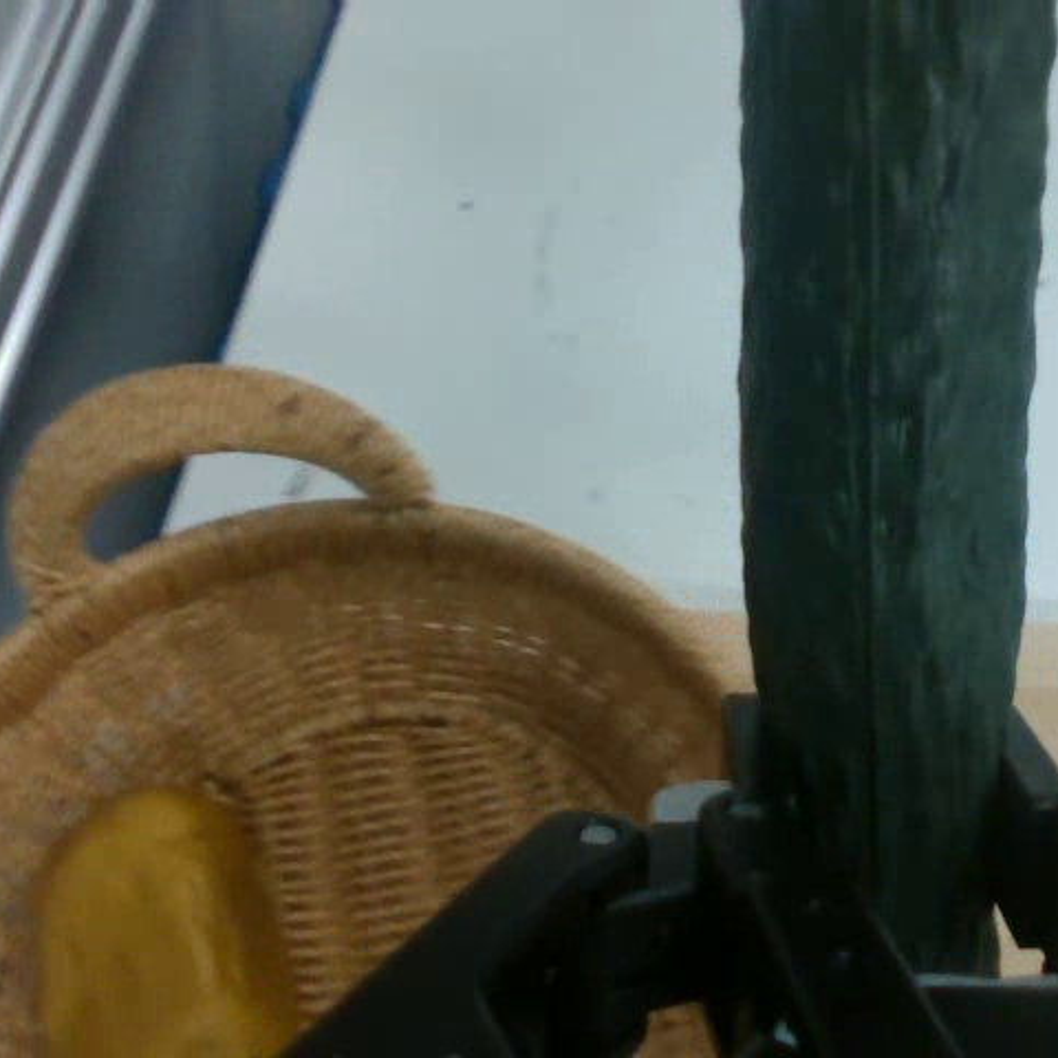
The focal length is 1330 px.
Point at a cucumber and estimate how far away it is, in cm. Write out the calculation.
Pixel: (887, 441)
Opposite edges: (741, 483), (1025, 485)
Span in the image = sqrt((1025 - 741)^2 + (485 - 483)^2) = 284 px
Real span: about 3.0 cm
Depth = focal length * real span / span in the image = 1330 * 3.0 / 284 = 14.0 cm
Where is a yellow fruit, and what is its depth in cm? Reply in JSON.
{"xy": [133, 926], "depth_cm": 34.3}
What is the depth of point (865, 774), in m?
0.142
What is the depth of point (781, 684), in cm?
14.5
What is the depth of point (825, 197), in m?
0.127
